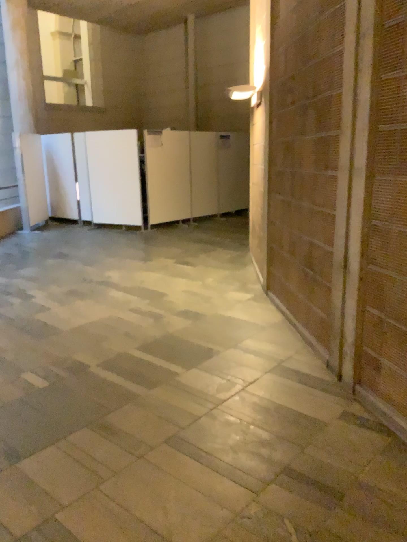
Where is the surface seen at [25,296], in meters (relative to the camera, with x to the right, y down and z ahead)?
(-1.87, 0.33, 4.80)

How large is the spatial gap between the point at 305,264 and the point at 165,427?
5.85ft

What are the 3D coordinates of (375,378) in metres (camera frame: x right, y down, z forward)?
(1.00, 0.66, 2.63)

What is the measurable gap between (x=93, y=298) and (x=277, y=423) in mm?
2694

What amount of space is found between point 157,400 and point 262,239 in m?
2.61

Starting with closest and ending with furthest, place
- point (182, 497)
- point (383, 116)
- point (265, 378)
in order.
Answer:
point (182, 497), point (383, 116), point (265, 378)

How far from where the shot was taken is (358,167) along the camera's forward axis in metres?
2.62

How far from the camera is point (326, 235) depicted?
315cm

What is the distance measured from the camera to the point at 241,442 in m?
2.37

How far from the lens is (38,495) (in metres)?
2.03

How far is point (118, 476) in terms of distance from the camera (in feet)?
7.01

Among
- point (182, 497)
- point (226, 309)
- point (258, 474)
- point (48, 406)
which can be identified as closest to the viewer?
point (182, 497)

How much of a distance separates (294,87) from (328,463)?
9.41ft

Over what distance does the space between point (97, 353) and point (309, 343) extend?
1640 millimetres

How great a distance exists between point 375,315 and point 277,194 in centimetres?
204

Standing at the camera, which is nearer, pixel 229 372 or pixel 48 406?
pixel 48 406

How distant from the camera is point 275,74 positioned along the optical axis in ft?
14.0

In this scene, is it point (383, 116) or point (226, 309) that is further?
point (226, 309)

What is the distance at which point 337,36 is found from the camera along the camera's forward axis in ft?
9.07

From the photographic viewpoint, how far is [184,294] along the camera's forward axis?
4766 millimetres

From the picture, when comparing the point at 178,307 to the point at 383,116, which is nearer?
the point at 383,116

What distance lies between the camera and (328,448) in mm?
2312

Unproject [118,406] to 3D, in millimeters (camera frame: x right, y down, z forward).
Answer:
(-503, 849, 2725)
